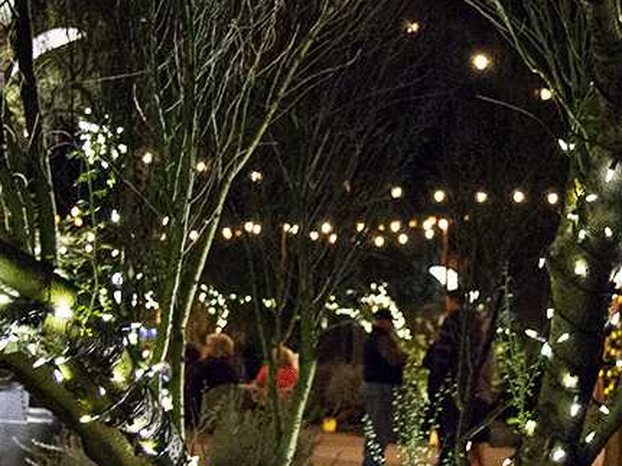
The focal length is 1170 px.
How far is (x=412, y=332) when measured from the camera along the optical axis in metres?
19.8

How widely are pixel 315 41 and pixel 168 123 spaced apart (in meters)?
0.91

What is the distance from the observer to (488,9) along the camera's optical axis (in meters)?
4.59

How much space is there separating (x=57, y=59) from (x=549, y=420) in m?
4.13

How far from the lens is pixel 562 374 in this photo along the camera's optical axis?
139 inches

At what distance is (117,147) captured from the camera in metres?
5.34

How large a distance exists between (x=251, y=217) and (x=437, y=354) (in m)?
3.85

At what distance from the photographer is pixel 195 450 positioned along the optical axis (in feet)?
24.4

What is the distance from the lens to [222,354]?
12.6m

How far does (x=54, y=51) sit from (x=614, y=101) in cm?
412

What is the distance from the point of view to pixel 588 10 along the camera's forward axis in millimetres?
3123

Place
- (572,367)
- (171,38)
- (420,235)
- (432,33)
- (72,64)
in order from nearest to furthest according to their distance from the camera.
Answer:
(572,367) < (171,38) < (72,64) < (432,33) < (420,235)

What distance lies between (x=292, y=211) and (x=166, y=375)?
2633 millimetres

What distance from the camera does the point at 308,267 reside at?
5.99 m

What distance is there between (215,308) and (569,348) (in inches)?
517

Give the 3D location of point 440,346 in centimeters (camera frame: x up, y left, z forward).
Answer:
(-113, -129, 1150)

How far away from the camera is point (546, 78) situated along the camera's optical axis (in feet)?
12.5

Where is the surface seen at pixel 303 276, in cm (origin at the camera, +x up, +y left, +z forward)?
(-21, 3, 578)

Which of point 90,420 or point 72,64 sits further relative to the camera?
point 72,64

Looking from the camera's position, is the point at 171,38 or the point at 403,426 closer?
the point at 171,38

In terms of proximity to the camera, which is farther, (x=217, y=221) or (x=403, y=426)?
(x=403, y=426)

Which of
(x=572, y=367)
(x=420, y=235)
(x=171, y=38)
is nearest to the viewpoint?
(x=572, y=367)

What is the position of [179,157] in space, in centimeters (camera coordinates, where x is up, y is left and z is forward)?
(26, 45, 412)
